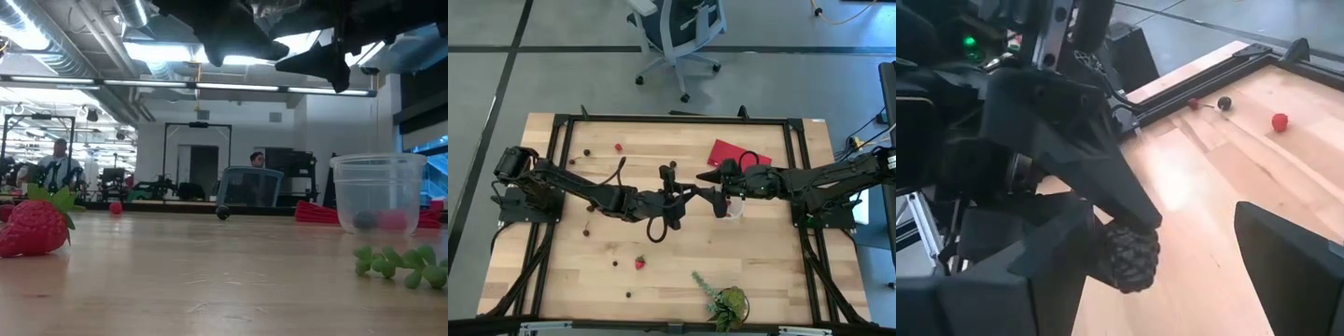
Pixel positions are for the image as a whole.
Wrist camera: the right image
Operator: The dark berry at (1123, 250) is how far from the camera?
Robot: 4.5 in
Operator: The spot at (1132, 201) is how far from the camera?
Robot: 4.5 in
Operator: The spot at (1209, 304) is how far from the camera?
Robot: 11.8 in
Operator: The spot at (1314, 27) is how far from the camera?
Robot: 96.0 in
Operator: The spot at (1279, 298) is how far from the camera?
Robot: 3.0 in
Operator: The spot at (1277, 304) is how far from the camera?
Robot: 3.1 in
